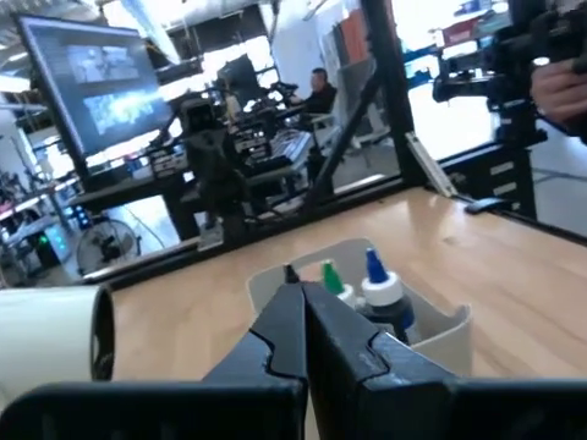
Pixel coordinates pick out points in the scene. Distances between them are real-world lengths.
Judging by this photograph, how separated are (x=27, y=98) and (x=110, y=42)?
3.444 m

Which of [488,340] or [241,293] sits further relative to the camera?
[241,293]

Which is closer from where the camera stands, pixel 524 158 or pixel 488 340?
pixel 488 340

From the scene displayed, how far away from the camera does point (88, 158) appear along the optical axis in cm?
118.9

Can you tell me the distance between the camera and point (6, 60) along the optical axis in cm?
387.3

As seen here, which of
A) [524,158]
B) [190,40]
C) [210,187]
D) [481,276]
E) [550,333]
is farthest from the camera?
[190,40]

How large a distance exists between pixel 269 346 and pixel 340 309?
2.4 centimetres

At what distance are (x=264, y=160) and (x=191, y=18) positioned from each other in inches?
139.88

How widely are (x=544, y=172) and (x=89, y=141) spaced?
10.219 ft

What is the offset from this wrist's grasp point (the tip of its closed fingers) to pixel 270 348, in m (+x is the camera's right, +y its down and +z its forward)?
(-0.005, 0.002, -0.042)

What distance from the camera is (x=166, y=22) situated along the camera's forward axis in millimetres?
3859

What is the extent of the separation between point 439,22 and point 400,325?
374.4 cm

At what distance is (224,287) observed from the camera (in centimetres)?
61.0

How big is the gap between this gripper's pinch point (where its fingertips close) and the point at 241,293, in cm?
48.0

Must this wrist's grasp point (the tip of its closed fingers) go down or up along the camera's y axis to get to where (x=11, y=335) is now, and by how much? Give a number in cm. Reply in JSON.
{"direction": "down", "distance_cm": 7.4}

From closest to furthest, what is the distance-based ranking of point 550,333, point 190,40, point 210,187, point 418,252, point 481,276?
point 550,333, point 481,276, point 418,252, point 210,187, point 190,40

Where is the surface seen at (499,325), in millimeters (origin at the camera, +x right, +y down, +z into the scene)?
(183, 95, 367)

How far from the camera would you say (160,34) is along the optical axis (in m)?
3.828

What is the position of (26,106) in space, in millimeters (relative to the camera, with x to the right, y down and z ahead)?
(-2878, -1220, 4023)

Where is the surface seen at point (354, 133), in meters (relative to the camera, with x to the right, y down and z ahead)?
(0.110, -0.159, 0.749)

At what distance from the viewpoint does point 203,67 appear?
3.982 metres

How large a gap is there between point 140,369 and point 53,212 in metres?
4.254

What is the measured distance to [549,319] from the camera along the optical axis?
0.357 m

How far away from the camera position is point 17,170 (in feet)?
13.012

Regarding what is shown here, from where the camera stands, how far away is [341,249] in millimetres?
417

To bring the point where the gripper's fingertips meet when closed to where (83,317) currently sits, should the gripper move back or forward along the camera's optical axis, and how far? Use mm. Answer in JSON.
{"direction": "forward", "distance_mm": 212}
